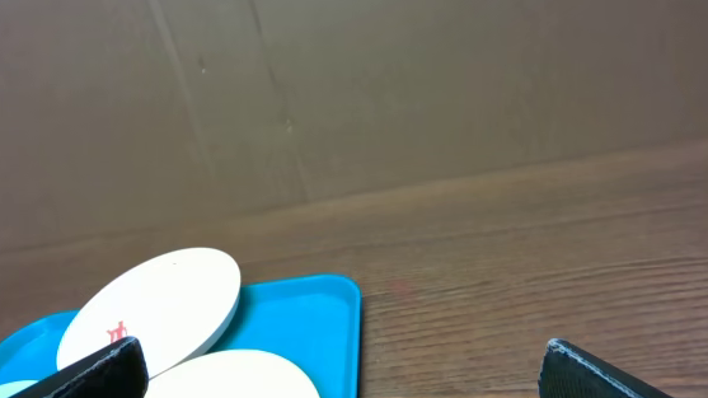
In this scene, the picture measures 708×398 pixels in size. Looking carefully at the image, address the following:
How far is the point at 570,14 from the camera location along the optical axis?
518mm

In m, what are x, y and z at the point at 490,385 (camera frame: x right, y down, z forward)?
(0.095, 0.131, 0.286)

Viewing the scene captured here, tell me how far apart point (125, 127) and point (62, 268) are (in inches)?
9.70

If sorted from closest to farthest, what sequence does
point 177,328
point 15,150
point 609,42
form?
1. point 177,328
2. point 609,42
3. point 15,150

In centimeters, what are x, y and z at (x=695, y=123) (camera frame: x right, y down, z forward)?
(44.8, -9.8, 55.3)

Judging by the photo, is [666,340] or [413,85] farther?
[413,85]

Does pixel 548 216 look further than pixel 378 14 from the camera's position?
No

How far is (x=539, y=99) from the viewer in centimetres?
56.2

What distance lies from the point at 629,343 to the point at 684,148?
36.8 centimetres

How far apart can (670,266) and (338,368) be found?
29.1 centimetres

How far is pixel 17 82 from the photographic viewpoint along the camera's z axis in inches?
24.66

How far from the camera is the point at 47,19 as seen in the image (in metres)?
0.58

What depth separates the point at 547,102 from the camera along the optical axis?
56.3 cm

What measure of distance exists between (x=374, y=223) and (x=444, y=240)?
0.352 ft

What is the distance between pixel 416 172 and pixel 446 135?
6.9 centimetres

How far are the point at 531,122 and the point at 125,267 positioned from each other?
2.016 feet

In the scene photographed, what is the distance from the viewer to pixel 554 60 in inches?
21.30

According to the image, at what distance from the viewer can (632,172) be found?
50.8 centimetres

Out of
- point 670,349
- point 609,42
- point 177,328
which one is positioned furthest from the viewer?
point 609,42

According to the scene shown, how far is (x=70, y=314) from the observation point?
1.545 ft

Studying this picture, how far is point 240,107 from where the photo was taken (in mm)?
608

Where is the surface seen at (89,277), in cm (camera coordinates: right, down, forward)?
(-38.7, 11.5, 58.5)
